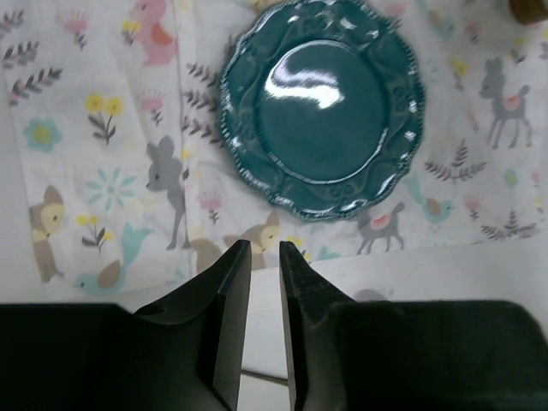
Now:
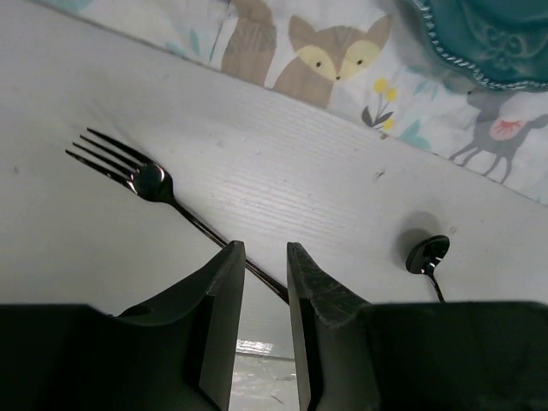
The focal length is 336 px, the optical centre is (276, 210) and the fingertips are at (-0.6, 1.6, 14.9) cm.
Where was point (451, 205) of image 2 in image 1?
[379, 277]
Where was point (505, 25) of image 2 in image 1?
[339, 182]
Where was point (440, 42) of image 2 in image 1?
[302, 211]
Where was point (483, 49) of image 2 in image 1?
[331, 202]
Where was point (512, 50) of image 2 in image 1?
[349, 193]
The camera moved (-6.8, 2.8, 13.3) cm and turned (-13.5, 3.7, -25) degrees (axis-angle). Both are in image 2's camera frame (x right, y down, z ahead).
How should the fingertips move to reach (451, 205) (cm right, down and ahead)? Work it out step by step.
Same point in image 1: (379, 277)
Lens distortion: small
With the camera's turn undone = (379, 277) rotated by (13.5, -3.7, 25) degrees = (334, 230)
Parallax in x = 334 - 451 = -117 px
Pixels from centre = 334 - 276 = 58 px
Depth = (focal length × move right - pixels from centre × move ahead) / parallax = (336 × (-6.8) - 58 × 13.3) / (-117) = (-2284.8 - 771.4) / (-117) = -3056.2 / (-117) = 26.1 cm
Right of the camera = (x - centre x) × depth / focal length = (451 - 276) × 26.1 / 336 = 13.6 cm
Down from the camera = (y - centre y) × depth / focal length = (205 - 210) × 26.1 / 336 = -0.4 cm
Offset = (right, down, depth) - fingertips = (13.6, -0.4, 26.1) - (-0.6, 1.6, 14.9) = (14.2, -2.0, 11.2) cm
Between the fingers? no
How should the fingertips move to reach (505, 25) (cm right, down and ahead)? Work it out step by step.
Same point in image 1: (339, 182)
Lens distortion: small
With the camera's turn undone = (339, 182) rotated by (13.5, -3.7, 25) degrees = (343, 129)
Parallax in x = 343 - 505 = -162 px
Pixels from centre = 343 - 276 = 67 px
Depth = (focal length × move right - pixels from centre × move ahead) / parallax = (336 × (-6.8) - 67 × 13.3) / (-162) = (-2284.8 - 891.1) / (-162) = -3175.9 / (-162) = 19.6 cm
Right of the camera ≈ 13.5 cm
Down from the camera ≈ -10.9 cm
Offset = (right, down, depth) - fingertips = (13.5, -10.9, 19.6) - (-0.6, 1.6, 14.9) = (14.1, -12.5, 4.7) cm
Between the fingers? no
